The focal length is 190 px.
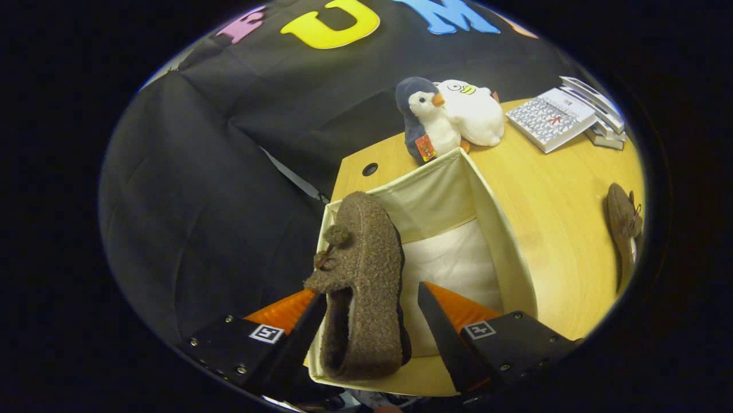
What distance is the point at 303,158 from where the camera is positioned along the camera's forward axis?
79.3cm

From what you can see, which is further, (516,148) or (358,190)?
(358,190)

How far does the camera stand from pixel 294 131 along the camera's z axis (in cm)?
66.2

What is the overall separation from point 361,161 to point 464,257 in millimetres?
498

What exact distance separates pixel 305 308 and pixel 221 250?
2.099ft

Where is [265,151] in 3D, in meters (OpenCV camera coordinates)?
(-0.501, -0.336, 0.743)

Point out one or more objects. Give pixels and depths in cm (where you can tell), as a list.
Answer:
- storage box (492, 229)
- bench (550, 229)
- rounded white duck (472, 112): 28.1 cm
- brown shoe (361, 275)
- grey-and-white penguin (426, 117): 29.9 cm
- patterned flat box (550, 117)

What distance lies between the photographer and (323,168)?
0.851 meters

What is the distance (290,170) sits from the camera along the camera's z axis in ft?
2.841

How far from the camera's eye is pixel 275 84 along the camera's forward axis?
1.532 ft

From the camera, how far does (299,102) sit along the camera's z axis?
55.3 cm

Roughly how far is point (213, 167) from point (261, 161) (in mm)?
232

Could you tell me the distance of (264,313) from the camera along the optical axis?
8.6 cm

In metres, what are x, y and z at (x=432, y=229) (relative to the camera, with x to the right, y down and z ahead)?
(0.099, 0.030, 0.294)

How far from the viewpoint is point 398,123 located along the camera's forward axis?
633mm

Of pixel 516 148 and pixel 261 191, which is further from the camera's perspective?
pixel 261 191

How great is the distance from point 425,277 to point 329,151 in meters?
0.691

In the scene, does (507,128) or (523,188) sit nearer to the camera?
(523,188)
